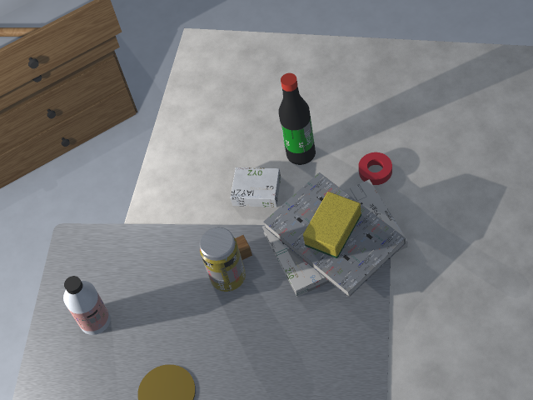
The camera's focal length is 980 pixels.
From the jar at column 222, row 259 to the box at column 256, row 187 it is 0.23 m.
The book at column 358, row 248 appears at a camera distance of 1.80 m.
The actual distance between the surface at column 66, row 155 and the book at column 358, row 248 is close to 1.70 m.
